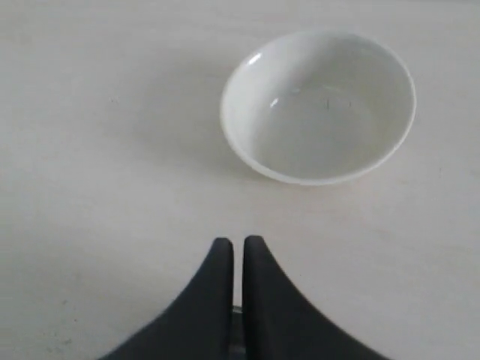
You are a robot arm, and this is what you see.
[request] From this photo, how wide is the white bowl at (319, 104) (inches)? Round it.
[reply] 5
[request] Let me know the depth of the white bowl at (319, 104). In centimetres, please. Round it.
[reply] 32
